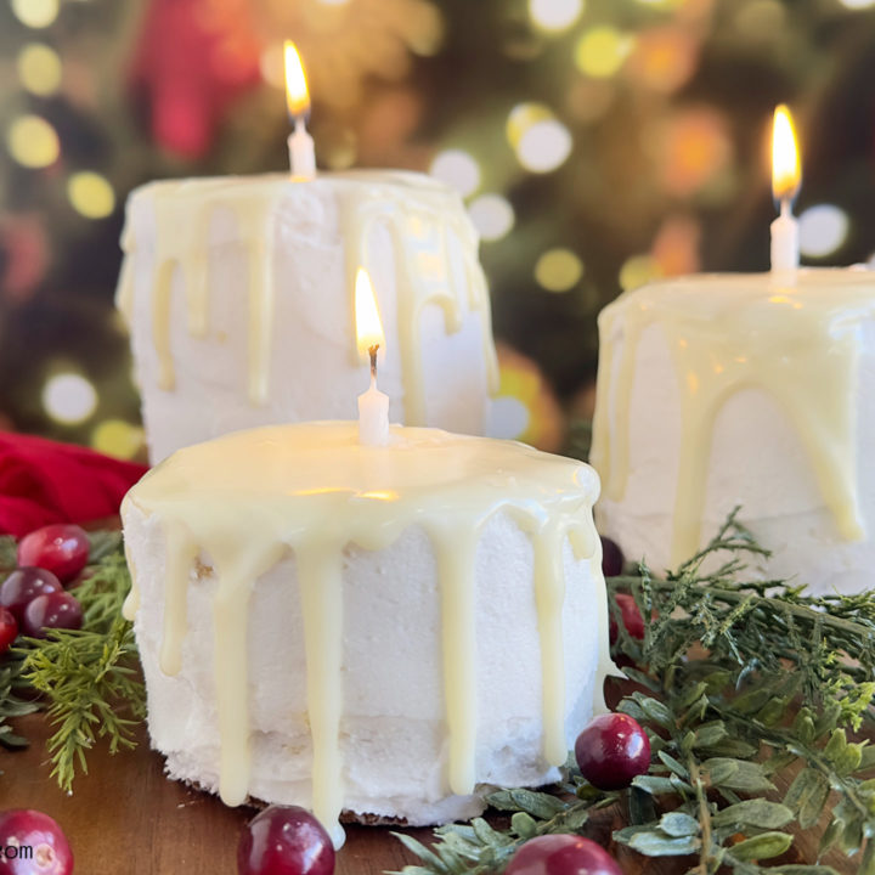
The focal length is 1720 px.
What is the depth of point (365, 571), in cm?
33.4
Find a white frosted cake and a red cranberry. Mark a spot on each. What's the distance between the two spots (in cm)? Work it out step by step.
White frosted cake: pixel (366, 616), depth ≈ 33.5 cm
Red cranberry: pixel (613, 751), depth ≈ 33.2 cm
Gap in the image plane ≈ 5.4 cm
Depth gap = 33.5 − 33.2 = 0.3 cm
Straight-line distance = √(gap in the image plane² + depth gap²) = √(5.4² + 0.3²) = 5.4 cm
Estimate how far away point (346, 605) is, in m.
0.33
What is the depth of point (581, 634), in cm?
36.0
